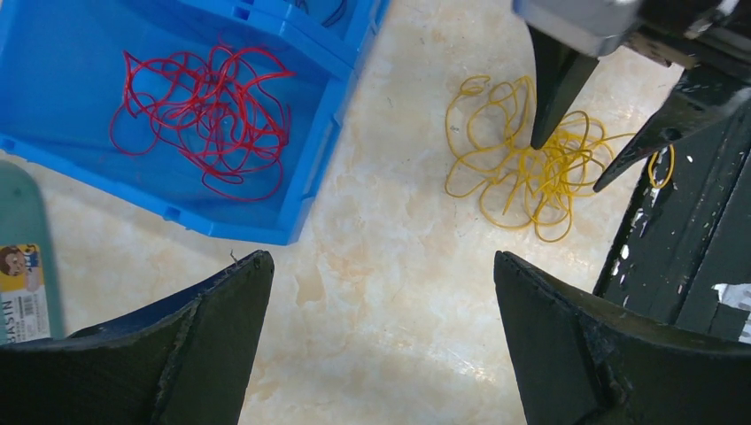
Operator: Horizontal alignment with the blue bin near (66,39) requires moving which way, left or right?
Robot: Left
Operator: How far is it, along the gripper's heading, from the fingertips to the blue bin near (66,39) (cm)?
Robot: 21.9 centimetres
